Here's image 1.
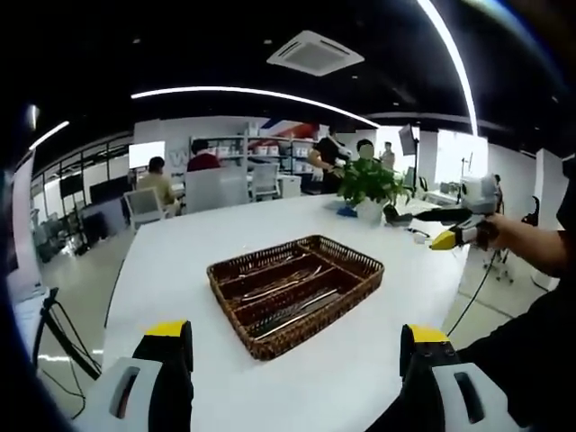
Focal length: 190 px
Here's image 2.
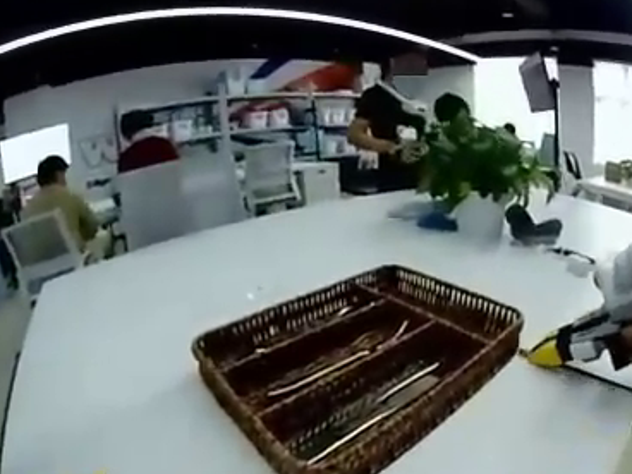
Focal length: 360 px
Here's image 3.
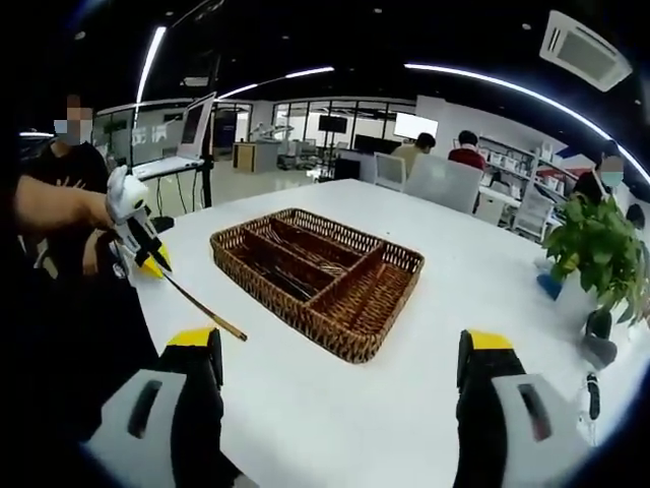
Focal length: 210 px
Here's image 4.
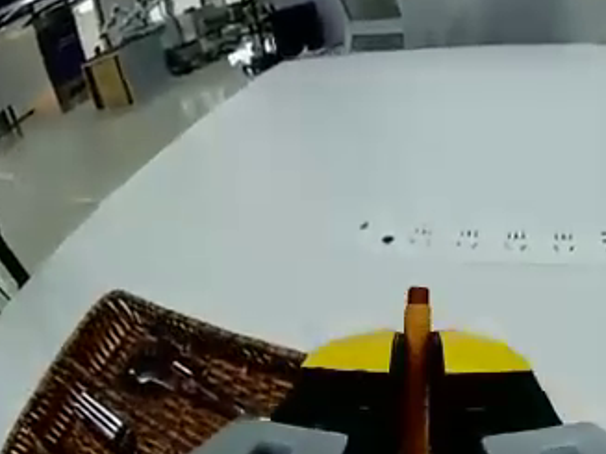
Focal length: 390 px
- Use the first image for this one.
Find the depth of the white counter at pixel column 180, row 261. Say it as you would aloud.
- fifty-one centimetres
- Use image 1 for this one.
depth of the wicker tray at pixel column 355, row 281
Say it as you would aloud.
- thirty-eight centimetres
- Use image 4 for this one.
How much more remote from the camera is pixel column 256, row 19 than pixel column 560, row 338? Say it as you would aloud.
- three hundred eighty-one centimetres
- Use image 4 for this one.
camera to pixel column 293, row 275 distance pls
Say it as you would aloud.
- thirty-six centimetres
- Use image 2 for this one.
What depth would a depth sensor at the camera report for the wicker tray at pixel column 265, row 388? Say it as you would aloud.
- thirty-seven centimetres
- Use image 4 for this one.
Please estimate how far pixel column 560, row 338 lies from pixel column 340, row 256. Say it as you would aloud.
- twenty centimetres
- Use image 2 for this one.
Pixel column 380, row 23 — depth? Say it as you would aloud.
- four hundred twenty centimetres
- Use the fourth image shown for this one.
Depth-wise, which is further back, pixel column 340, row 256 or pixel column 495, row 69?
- pixel column 495, row 69
